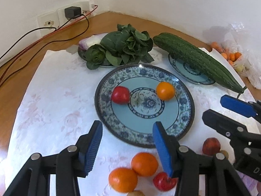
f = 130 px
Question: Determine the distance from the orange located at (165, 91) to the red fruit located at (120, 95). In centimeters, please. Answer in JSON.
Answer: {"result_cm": 7.8}

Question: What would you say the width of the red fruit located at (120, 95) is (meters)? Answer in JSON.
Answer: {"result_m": 0.029}

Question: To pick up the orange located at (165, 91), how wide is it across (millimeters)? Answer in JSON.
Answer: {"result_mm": 35}

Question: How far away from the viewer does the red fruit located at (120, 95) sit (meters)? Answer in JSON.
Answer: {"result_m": 0.202}

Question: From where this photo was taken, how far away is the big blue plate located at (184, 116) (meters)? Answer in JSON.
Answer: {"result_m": 0.206}

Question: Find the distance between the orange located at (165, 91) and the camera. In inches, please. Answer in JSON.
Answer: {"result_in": 8.4}

